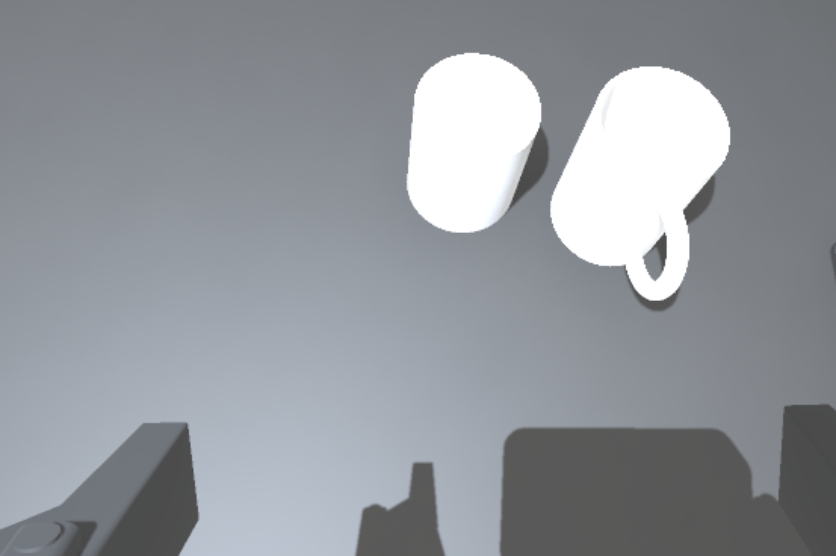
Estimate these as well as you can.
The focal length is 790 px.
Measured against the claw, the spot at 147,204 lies left.
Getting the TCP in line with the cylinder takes 0.3 cm left and 0.9 cm up.
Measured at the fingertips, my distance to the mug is 27.1 cm.
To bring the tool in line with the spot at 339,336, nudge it left.
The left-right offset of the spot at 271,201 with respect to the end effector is 11.5 cm left.
